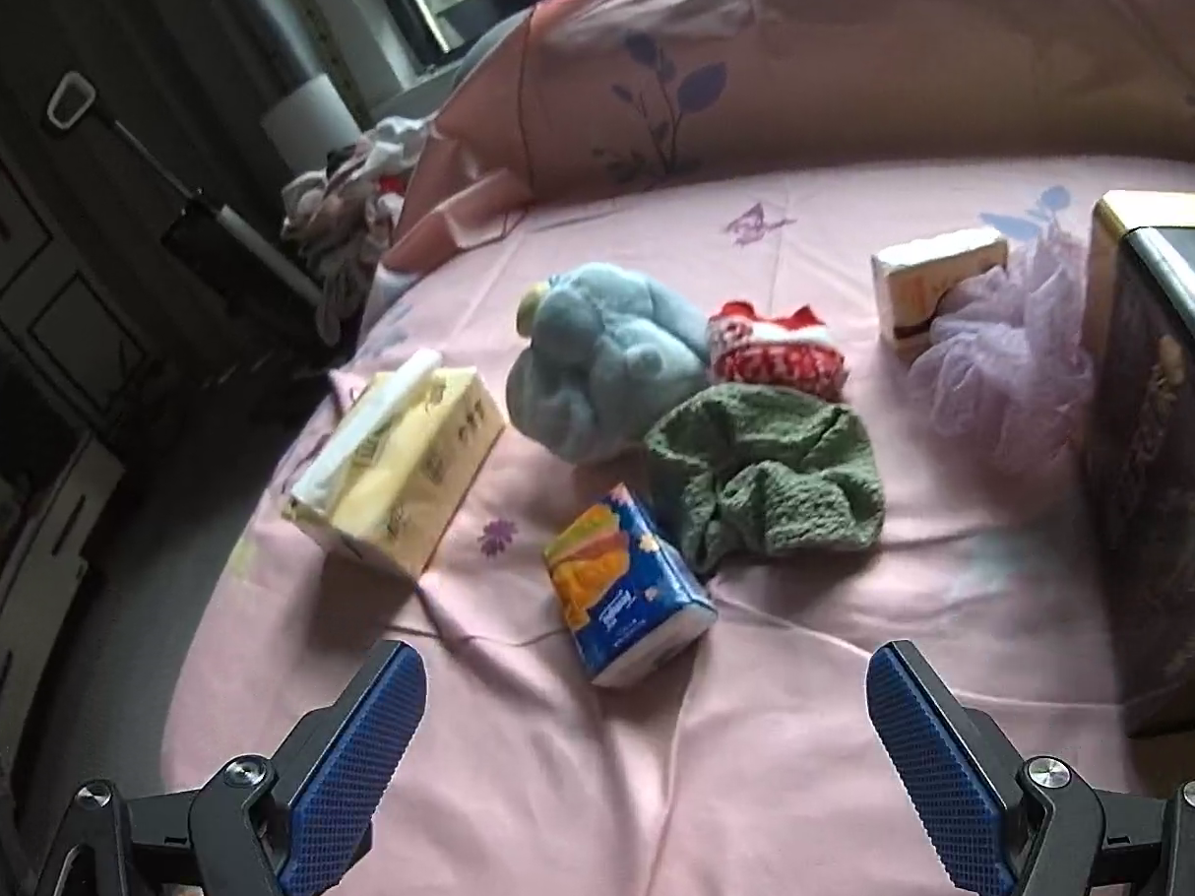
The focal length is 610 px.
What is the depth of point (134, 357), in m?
1.586
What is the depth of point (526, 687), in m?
0.248
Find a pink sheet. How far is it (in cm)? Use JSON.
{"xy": [752, 840], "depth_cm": 17.9}
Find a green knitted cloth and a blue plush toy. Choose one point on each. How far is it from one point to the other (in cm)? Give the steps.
Green knitted cloth: at (767, 485), depth: about 23.8 cm
Blue plush toy: at (599, 372), depth: about 27.6 cm
Offset in the image plane: about 8.6 cm
Depth offset = 27.6 - 23.8 = 3.8 cm
Distance = sqrt(offset in the image plane^2 + depth offset^2) = sqrt(8.6^2 + 3.8^2) = 9.4 cm
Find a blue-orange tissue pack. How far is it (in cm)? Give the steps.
Pixel: (624, 599)
Opposite edges: (565, 628), (675, 550)
Size in the image = sqrt((675 - 565)^2 + (628 - 550)^2) = 135 px
Actual size: about 5.5 cm
Distance = focal length * actual size / size in the image = 610 * 5.5 / 135 = 24.9 cm
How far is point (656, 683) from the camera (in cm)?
23.1
